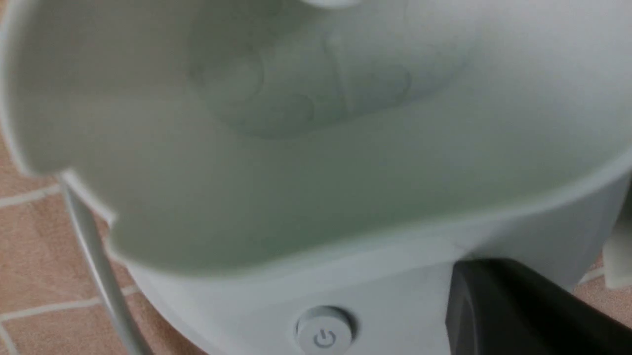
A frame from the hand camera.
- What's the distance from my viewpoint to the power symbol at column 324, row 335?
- roughly 0.124 m
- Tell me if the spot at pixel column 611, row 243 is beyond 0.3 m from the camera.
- no
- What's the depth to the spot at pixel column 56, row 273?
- roughly 0.150 m
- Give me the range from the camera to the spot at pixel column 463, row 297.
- roughly 0.104 m
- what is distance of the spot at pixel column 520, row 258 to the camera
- roughly 0.120 m
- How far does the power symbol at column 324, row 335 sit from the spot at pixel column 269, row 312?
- roughly 0.017 m
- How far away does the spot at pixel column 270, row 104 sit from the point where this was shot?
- roughly 0.104 m
